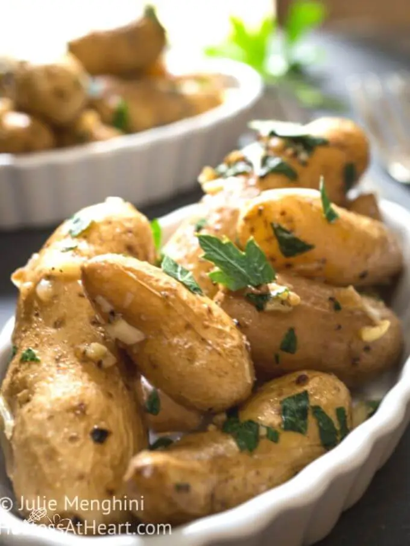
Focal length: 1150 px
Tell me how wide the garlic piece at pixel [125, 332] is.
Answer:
0.005 m.
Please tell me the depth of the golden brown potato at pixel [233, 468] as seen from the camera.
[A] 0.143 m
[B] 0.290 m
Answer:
B
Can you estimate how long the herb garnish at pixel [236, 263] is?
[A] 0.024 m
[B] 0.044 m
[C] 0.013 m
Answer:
A
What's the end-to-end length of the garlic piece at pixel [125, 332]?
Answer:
0.010 m.
